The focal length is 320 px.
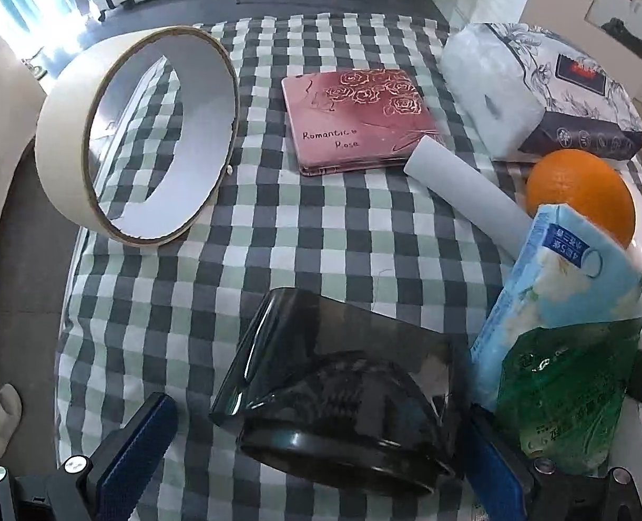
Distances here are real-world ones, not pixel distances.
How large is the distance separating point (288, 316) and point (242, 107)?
0.121m

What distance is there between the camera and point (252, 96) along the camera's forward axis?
0.155m

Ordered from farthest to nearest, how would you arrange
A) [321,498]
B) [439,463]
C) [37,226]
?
[37,226]
[321,498]
[439,463]

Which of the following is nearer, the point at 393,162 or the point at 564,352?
the point at 564,352

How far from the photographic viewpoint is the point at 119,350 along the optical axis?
0.105 meters

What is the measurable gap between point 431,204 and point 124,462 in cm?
14.2

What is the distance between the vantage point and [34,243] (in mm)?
725

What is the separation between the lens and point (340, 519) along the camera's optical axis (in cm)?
8.5

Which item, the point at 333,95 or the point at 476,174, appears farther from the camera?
the point at 333,95

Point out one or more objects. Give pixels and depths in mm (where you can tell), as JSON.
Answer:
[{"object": "dark glossy case", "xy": [342, 392]}, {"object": "checked table", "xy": [268, 240], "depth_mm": 124}, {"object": "blue tissue pack", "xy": [558, 292], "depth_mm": 74}, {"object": "tape roll", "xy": [137, 135], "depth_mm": 150}, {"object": "green packet", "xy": [563, 397]}]

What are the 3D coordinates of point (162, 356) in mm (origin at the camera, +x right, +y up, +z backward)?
(-58, -34, -105)

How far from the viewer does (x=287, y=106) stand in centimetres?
14.5

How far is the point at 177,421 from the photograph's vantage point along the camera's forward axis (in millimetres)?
94

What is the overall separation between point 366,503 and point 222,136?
16.0cm

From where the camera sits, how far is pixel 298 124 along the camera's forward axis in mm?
141

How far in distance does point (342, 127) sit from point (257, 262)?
0.073 meters

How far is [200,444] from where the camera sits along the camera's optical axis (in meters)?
0.094

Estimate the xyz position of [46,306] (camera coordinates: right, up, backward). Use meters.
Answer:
(-0.764, -0.097, -0.653)
